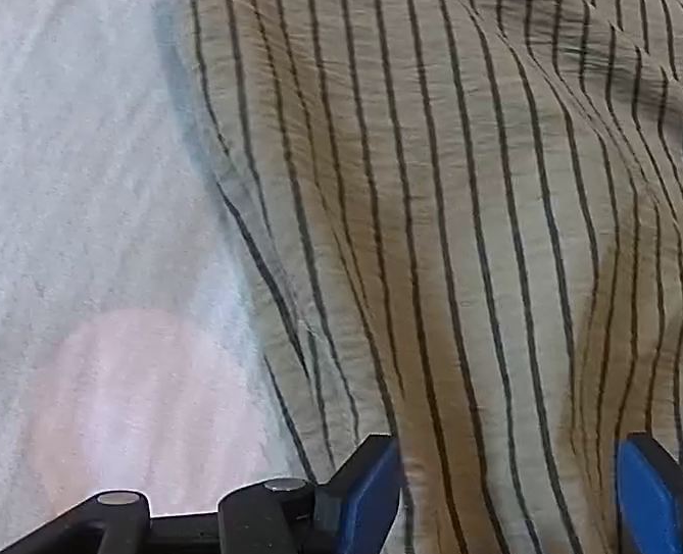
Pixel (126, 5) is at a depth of 0.25 m.
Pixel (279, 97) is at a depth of 0.22 m.
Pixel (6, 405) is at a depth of 0.20 m.
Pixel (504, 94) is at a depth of 0.24 m.
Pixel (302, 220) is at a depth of 0.21 m.
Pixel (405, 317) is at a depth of 0.23 m.
